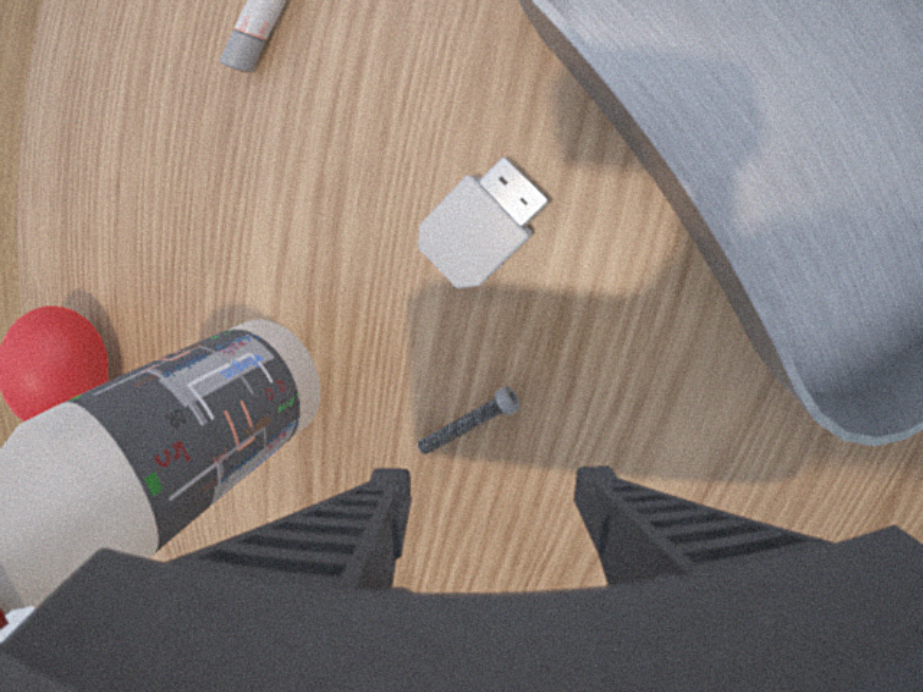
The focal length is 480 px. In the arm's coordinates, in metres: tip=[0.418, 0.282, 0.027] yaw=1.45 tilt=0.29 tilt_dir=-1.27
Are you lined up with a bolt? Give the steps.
Bolt: at (472, 420)
Where the gripper would land: (518, 419)
Offset right in the image ≈ -0.014 m
Offset up in the image ≈ 0.001 m
Image right, in the arm's axes = (cos(yaw), sin(yaw)) = (cos(1.45), sin(1.45)) = (0.121, 0.993)
Image up, in the arm's axes = (-sin(yaw), cos(yaw)) = (-0.993, 0.121)
Move = offset right · image right + offset up · image up = -0.014 · (0.121, 0.993) + 0.001 · (-0.993, 0.121) = (-0.003, -0.014) m
Target = tip + move = (0.418, 0.282) + (-0.003, -0.014) = (0.415, 0.268) m
Distance to move = √((-0.003)² + (-0.014)²) = 0.014 m
Lined up (within 0.02 m)? 0.014 < 0.02, so yes
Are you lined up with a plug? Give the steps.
Plug: at (480, 224)
Where the gripper would land: (518, 419)
Offset right in the image ≈ -0.011 m
Offset up in the image ≈ 0.066 m
Image right, in the arm's axes = (cos(yaw), sin(yaw)) = (cos(1.45), sin(1.45)) = (0.121, 0.993)
Image up, in the arm's axes = (-sin(yaw), cos(yaw)) = (-0.993, 0.121)
Move = offset right · image right + offset up · image up = -0.011 · (0.121, 0.993) + 0.066 · (-0.993, 0.121) = (-0.067, -0.003) m
Target = tip + move = (0.418, 0.282) + (-0.067, -0.003) = (0.351, 0.279) m
Distance to move = √((-0.067)² + (-0.003)²) = 0.067 m
Lined up (within 0.02 m)? 0.067 ≥ 0.02, so no
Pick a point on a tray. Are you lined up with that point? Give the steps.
Tray: at (782, 175)
Where the gripper would land: (518, 419)
Offset right in the image ≈ 0.080 m
Offset up in the image ≈ 0.087 m
Image right, in the arm's axes = (cos(yaw), sin(yaw)) = (cos(1.45), sin(1.45)) = (0.121, 0.993)
Image up, in the arm's axes = (-sin(yaw), cos(yaw)) = (-0.993, 0.121)
Move = offset right · image right + offset up · image up = 0.080 · (0.121, 0.993) + 0.087 · (-0.993, 0.121) = (-0.077, 0.090) m
Target = tip + move = (0.418, 0.282) + (-0.077, 0.090) = (0.341, 0.372) m
Distance to move = √((-0.077)² + 0.090²) = 0.118 m
Lined up (within 0.02 m)? 0.118 ≥ 0.02, so no
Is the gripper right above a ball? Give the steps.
Ball: at (49, 361)
Where the gripper would land: (518, 419)
Offset right in the image ≈ -0.206 m
Offset up in the image ≈ 0.015 m
Image right, in the arm's axes = (cos(yaw), sin(yaw)) = (cos(1.45), sin(1.45)) = (0.121, 0.993)
Image up, in the arm's axes = (-sin(yaw), cos(yaw)) = (-0.993, 0.121)
Move = offset right · image right + offset up · image up = -0.206 · (0.121, 0.993) + 0.015 · (-0.993, 0.121) = (-0.040, -0.203) m
Target = tip + move = (0.418, 0.282) + (-0.040, -0.203) = (0.378, 0.079) m
Distance to move = √((-0.040)² + (-0.203)²) = 0.207 m
Lined up (within 0.02 m)? 0.207 ≥ 0.02, so no
